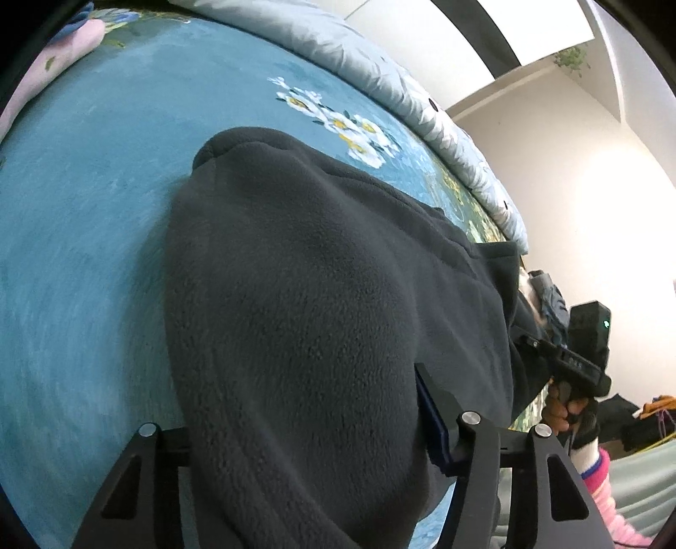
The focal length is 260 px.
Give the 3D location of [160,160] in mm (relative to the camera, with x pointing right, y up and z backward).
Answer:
(-105, 77, -107)

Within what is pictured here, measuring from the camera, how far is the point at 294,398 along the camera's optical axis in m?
0.07

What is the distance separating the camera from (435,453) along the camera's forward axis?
0.220ft

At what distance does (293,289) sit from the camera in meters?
0.08

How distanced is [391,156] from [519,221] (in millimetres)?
765

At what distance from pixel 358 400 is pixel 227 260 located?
0.06m

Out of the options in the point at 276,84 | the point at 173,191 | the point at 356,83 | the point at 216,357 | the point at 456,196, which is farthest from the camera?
the point at 456,196

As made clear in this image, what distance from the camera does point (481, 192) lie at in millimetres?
626

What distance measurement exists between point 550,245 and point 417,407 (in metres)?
2.47

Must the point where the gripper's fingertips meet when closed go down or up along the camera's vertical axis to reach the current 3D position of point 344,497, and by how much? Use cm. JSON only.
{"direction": "down", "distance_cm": 2.1}

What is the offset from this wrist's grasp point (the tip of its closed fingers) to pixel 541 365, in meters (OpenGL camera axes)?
(0.267, -0.061, -0.130)

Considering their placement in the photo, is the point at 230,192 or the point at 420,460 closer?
the point at 420,460

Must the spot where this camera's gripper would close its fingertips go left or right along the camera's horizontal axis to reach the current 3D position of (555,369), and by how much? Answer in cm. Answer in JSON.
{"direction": "right", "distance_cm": 29.3}

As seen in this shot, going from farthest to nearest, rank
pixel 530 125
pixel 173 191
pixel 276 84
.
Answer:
1. pixel 530 125
2. pixel 276 84
3. pixel 173 191

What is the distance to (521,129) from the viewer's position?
1955 millimetres

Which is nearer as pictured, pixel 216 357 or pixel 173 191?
pixel 216 357

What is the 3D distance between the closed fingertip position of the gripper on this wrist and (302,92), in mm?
311

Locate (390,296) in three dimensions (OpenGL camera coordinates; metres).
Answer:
(0.017, -0.001, -0.090)

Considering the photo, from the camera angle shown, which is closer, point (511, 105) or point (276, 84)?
point (276, 84)

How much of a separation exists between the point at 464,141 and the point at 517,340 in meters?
0.59

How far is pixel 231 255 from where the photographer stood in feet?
0.25

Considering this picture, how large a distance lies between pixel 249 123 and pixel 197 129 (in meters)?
0.05

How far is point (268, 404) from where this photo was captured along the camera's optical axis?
0.06 meters

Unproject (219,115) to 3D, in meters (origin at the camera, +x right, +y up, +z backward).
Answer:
(-0.095, 0.138, -0.147)

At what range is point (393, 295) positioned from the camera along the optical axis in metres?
0.09

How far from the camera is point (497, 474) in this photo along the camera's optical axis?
43 millimetres
